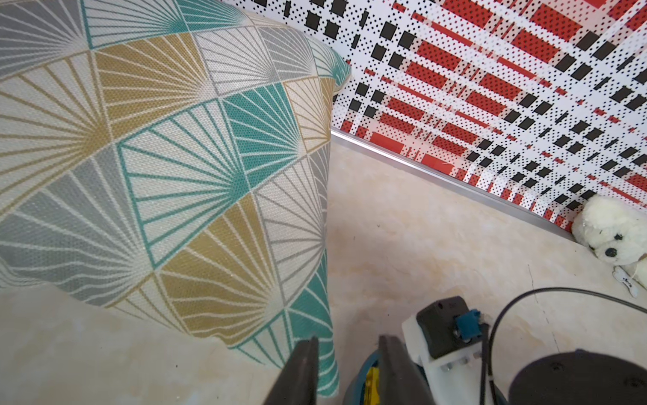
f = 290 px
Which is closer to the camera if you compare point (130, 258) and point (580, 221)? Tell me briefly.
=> Should be point (130, 258).
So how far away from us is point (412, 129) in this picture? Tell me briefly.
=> Maybe 542 mm.
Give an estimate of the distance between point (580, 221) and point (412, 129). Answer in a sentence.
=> They're about 405 mm apart.
